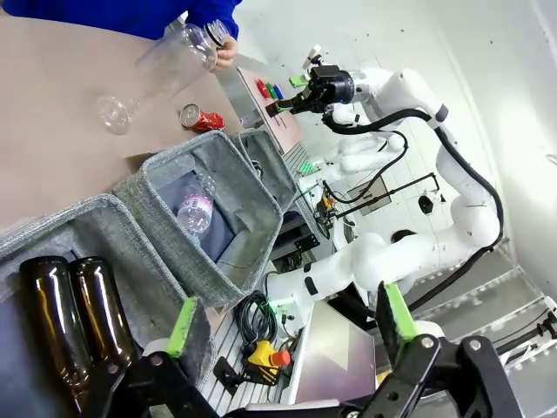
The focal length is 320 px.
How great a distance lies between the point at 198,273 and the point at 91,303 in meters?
0.14

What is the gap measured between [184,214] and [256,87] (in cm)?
171.2

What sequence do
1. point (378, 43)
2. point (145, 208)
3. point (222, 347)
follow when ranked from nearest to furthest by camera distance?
1. point (145, 208)
2. point (222, 347)
3. point (378, 43)

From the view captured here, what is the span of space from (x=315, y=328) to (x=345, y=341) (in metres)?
0.17

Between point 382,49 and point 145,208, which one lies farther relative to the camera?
point 382,49

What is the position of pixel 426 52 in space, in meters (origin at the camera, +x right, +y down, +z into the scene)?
(1.740, -1.898, 3.110)

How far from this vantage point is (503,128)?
275.7 cm

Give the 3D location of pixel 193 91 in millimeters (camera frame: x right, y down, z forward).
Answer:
(-225, -325, 776)

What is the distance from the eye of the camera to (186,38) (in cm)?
35.7

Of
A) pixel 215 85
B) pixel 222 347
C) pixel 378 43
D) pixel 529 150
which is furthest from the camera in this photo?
pixel 378 43

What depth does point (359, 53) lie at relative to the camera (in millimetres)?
3275

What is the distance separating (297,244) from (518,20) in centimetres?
257.8

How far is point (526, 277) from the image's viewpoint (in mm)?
3245

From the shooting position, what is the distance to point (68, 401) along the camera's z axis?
0.710 ft

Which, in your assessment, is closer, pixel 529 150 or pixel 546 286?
pixel 529 150

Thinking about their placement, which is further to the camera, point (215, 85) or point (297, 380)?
point (215, 85)

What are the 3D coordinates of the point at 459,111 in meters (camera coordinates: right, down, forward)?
(2.208, -1.254, 3.289)

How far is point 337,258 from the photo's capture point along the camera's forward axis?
0.91 metres

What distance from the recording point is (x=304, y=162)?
2582mm

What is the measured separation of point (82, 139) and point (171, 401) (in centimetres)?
41.1

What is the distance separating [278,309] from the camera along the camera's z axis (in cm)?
92.5

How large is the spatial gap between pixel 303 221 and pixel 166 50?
6.474 ft

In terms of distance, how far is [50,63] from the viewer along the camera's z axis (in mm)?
347
